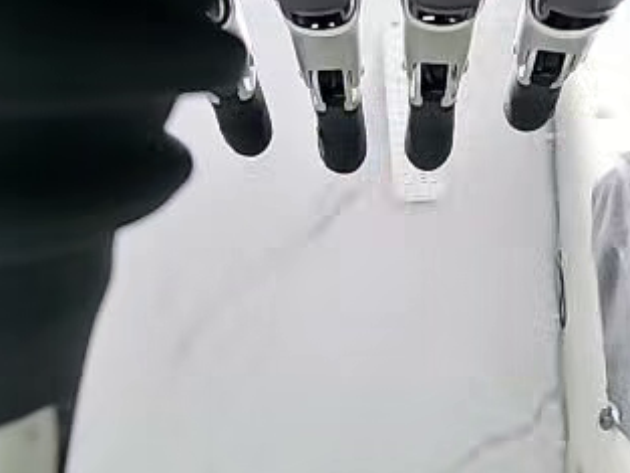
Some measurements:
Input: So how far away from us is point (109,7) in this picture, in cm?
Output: 5.6 cm
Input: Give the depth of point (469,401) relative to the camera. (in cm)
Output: 83.9 cm
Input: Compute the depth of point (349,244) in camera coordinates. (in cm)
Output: 80.2 cm
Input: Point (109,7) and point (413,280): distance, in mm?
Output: 764 mm
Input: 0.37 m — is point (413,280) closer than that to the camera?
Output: nope
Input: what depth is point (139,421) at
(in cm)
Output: 91.3 cm
